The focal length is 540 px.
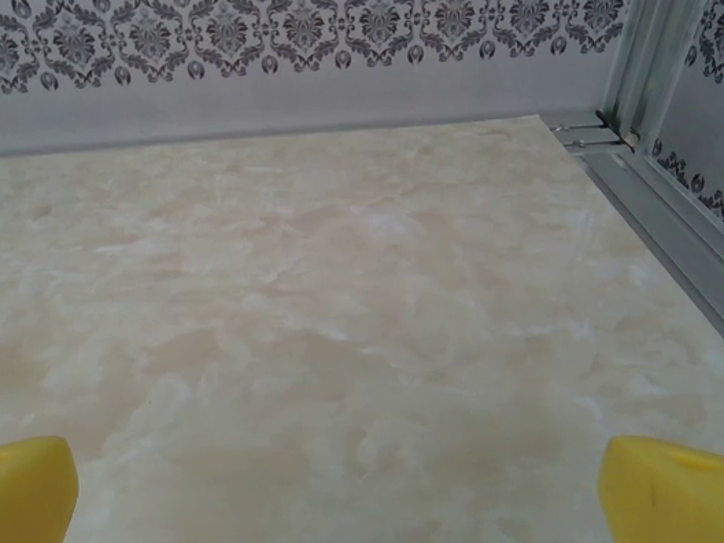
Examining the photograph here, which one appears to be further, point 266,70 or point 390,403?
point 266,70

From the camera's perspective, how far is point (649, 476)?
8.3 centimetres

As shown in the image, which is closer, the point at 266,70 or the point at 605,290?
the point at 605,290

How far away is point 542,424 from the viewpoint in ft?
0.729

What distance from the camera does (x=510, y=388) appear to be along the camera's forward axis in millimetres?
235

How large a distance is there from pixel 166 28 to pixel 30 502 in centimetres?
36.7

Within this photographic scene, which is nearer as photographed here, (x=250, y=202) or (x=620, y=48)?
(x=250, y=202)

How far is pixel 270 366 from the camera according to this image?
0.794 feet

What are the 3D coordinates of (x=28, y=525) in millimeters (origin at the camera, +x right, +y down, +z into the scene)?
(-51, 39, 79)

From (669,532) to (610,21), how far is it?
421 millimetres

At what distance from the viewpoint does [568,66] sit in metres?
0.411

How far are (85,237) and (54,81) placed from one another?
0.516ft

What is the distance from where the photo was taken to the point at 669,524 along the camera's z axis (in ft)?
0.257

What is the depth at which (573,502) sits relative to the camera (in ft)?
0.649

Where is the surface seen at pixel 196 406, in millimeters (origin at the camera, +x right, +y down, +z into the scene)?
(-70, 57, 225)

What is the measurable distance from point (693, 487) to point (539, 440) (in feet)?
0.490

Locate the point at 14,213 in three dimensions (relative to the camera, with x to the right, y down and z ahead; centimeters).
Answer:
(-22.0, -3.7, 32.8)

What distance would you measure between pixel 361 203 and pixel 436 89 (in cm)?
13.0

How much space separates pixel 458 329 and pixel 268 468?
0.358 feet

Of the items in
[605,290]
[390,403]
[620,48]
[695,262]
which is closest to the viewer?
[390,403]

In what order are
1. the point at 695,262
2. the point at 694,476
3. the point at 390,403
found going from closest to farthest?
1. the point at 694,476
2. the point at 390,403
3. the point at 695,262

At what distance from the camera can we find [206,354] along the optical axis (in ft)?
0.807

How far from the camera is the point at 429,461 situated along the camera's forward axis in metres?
0.209
